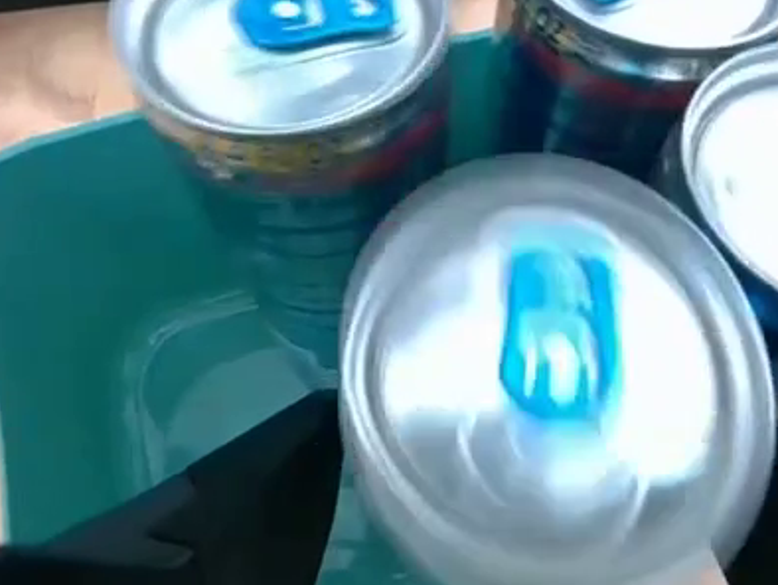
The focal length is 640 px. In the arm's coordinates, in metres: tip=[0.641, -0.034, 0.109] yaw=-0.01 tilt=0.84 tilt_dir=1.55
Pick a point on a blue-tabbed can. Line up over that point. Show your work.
Blue-tabbed can: at (551, 366)
Where the gripper would land: (513, 403)
Error right in the picture ~ 0.000 m
Error up in the picture ~ -0.007 m (measured in the arm's xy plane; from this camera angle, the point appears above the landing spot)
Picture right, in the arm's axes = (cos(yaw), sin(yaw)) = (cos(-0.01), sin(-0.01)) = (1.000, -0.010)
Picture up, in the arm's axes = (-sin(yaw), cos(yaw)) = (0.010, 1.000)
Move = error right * picture right + error up * picture up = 0.000 * (1.000, -0.010) + (-0.007) * (0.010, 1.000) = (0.000, -0.007) m
Goal = tip + move = (0.641, -0.034) + (0.000, -0.007) = (0.641, -0.041) m
Distance to move = sqrt(0.000**2 + (-0.007)**2) = 0.007 m
Lined up to begin with (within 0.02 m)? 0.007 < 0.02, so yes
